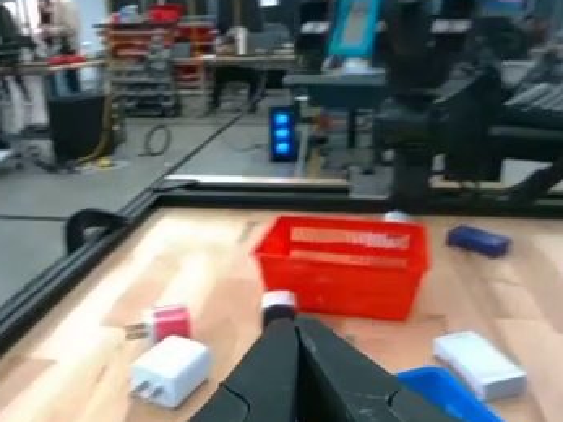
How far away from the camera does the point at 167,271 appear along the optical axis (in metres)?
0.56

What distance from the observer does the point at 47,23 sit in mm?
4594

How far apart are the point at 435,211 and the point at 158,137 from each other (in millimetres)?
4282

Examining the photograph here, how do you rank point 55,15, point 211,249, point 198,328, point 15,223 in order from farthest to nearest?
point 55,15 > point 15,223 > point 211,249 > point 198,328

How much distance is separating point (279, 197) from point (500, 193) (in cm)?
30.0

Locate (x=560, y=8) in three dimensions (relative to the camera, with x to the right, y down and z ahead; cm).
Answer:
(205.3, -148.5, 410.7)

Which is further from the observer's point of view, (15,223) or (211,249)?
(15,223)

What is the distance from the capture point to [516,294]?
1.674 feet

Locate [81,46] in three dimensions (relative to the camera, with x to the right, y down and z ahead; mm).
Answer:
(-1844, -1513, 4816)

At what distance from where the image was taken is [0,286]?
228.6 cm

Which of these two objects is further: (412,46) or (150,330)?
(412,46)

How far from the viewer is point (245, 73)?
5.21 metres

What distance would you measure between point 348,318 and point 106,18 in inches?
198.34

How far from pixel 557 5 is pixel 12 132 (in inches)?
176.01

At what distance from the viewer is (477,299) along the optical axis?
19.65 inches

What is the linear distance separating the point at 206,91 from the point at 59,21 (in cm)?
145.1

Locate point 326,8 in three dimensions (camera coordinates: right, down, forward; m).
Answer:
(0.047, -0.214, 0.578)

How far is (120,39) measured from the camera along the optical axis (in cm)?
486.7

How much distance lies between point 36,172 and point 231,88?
2072 millimetres

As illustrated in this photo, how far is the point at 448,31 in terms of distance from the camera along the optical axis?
535 millimetres

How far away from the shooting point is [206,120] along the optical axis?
203.02 inches

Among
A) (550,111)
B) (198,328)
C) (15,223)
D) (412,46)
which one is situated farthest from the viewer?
(15,223)
